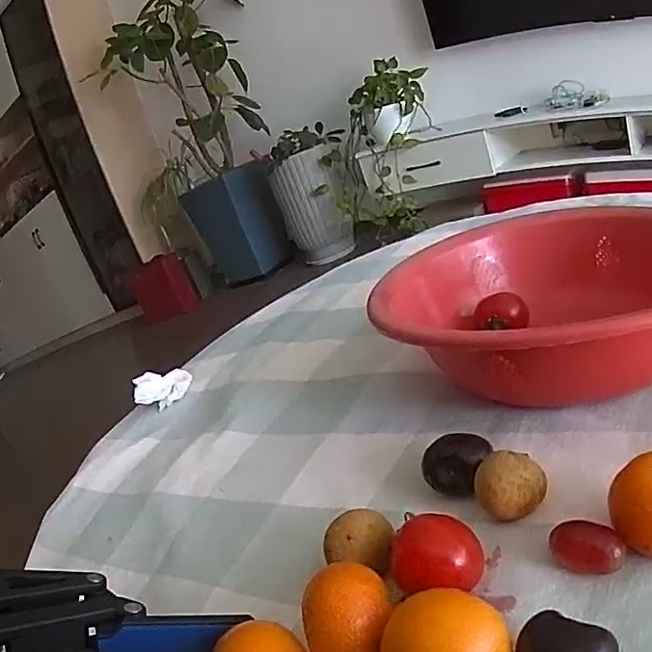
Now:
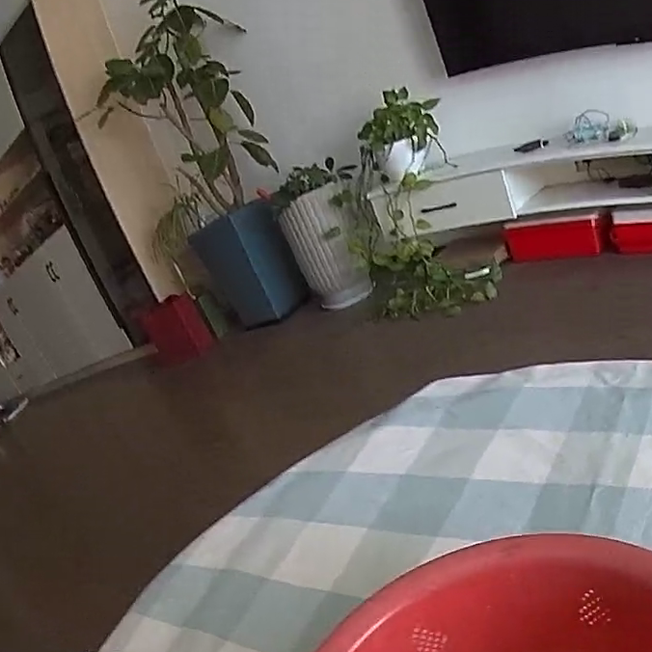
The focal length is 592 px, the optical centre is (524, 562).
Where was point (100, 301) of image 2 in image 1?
[85, 266]
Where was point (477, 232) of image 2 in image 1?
[458, 192]
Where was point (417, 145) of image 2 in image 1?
[404, 109]
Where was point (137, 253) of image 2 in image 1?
[125, 216]
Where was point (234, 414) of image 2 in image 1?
hidden
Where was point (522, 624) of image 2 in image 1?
[555, 267]
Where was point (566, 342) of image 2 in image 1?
hidden
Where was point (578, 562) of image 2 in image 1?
[596, 218]
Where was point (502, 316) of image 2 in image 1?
hidden
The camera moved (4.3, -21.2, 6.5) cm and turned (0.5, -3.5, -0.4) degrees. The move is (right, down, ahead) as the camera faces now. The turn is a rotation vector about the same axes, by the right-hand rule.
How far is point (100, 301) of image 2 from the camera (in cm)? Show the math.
Match in image 1: (85, 266)
Lens distortion: too large to triangulate
Estimated depth ~ 247.5 cm
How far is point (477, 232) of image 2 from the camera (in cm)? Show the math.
Match in image 1: (458, 192)
Lens distortion: too large to triangulate
Estimated depth ~ 201.3 cm
